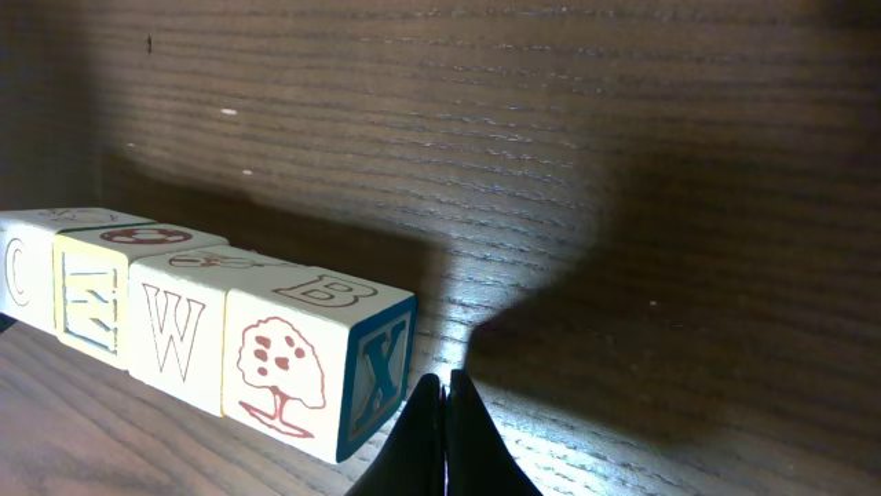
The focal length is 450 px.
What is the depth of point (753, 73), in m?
0.076
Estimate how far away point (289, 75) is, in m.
0.114
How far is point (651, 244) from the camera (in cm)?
8.6
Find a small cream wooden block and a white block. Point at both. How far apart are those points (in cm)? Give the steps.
Small cream wooden block: at (97, 252), depth ≈ 10.6 cm
White block: at (182, 281), depth ≈ 9.5 cm
Offset in the image plane ≈ 2.7 cm
Depth offset = 10.6 - 9.5 = 1.1 cm
Distance = √(offset in the image plane² + depth offset²) = √(2.7² + 1.1²) = 2.9 cm
